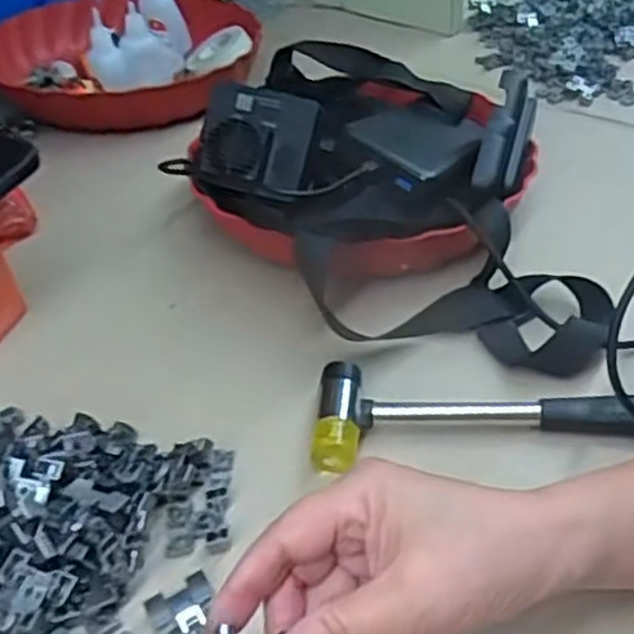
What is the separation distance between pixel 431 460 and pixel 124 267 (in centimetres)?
26.5

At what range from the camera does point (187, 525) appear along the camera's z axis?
0.40 m

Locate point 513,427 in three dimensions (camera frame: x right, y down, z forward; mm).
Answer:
(106, 60, 413)

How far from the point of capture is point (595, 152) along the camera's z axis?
24.61 inches

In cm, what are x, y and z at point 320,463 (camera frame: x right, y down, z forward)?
(0.4, 7.4, 40.8)

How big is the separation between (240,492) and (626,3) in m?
0.77

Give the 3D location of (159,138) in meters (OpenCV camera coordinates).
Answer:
(-0.133, -0.157, 0.720)

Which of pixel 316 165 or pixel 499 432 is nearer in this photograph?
pixel 499 432

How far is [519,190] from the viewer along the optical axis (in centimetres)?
52.2

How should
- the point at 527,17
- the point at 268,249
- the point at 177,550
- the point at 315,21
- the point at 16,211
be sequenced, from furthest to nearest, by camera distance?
the point at 315,21
the point at 527,17
the point at 16,211
the point at 268,249
the point at 177,550

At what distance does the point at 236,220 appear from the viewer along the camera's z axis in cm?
52.2

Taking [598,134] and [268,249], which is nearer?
[268,249]

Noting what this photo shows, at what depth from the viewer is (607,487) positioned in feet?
1.01

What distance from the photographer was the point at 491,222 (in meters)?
0.49

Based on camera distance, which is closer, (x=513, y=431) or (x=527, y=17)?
(x=513, y=431)

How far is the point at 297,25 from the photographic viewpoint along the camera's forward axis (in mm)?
956

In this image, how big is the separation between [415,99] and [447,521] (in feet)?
1.30

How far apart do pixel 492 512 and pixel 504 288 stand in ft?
0.77

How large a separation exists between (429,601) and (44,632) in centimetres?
17.5

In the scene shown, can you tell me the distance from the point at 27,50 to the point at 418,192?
20.20 inches

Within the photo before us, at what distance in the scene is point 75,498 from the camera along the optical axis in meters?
0.39

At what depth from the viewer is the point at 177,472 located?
403 mm

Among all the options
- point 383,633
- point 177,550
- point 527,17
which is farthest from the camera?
point 527,17
